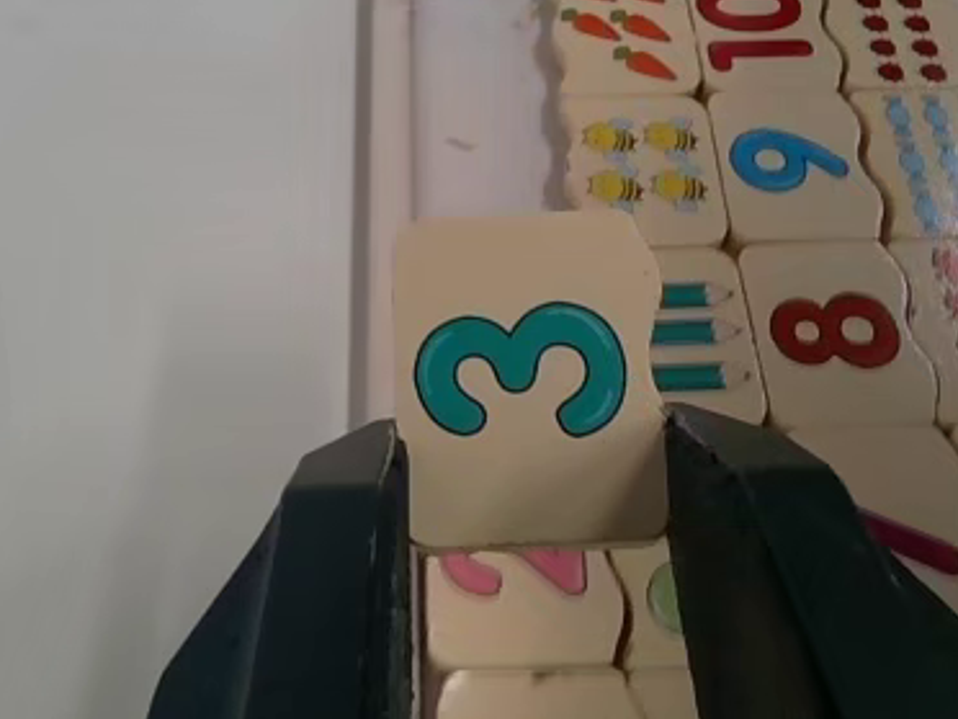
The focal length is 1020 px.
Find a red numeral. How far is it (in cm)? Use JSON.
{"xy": [869, 354], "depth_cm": 16.6}
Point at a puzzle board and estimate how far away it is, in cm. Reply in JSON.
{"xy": [920, 307], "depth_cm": 17.1}
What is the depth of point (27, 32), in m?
0.213
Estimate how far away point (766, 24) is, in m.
0.204
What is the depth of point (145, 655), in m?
0.148
